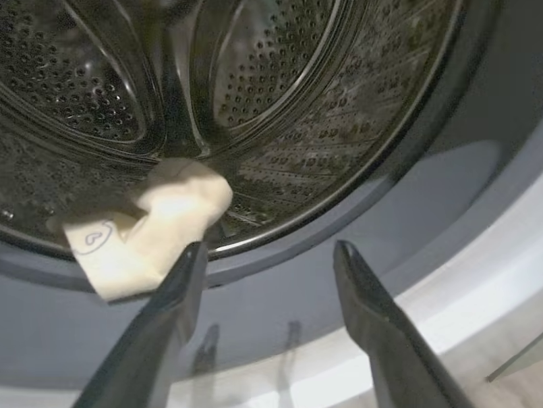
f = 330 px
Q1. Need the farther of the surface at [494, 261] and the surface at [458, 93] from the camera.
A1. surface at [494, 261]

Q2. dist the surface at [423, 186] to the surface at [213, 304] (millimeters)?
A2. 148

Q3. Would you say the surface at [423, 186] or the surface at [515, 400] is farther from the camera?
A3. surface at [515, 400]

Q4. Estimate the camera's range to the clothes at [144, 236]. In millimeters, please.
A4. 191

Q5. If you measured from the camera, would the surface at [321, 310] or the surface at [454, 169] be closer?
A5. surface at [454, 169]

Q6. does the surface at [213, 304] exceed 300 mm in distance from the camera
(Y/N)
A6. N.

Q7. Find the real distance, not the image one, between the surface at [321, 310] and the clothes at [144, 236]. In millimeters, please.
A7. 112

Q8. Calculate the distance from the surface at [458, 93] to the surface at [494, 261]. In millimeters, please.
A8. 115

